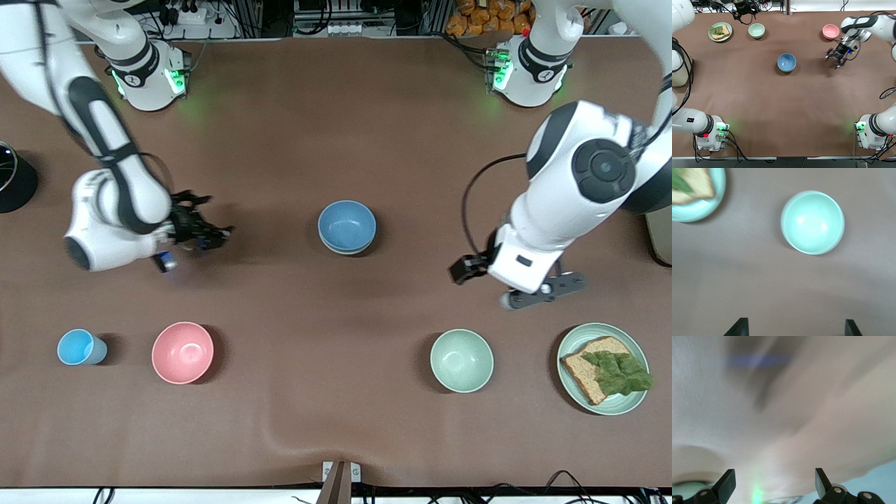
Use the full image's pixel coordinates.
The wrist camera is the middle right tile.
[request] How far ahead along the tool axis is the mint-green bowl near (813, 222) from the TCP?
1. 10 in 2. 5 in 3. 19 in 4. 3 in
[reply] 1.
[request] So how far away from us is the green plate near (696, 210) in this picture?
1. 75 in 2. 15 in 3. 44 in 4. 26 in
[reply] 2.
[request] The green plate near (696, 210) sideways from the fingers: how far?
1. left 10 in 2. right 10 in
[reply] 1.
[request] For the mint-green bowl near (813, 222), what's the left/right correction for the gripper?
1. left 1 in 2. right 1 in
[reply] 2.
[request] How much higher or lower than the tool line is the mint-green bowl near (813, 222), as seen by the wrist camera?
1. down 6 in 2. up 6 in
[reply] 2.
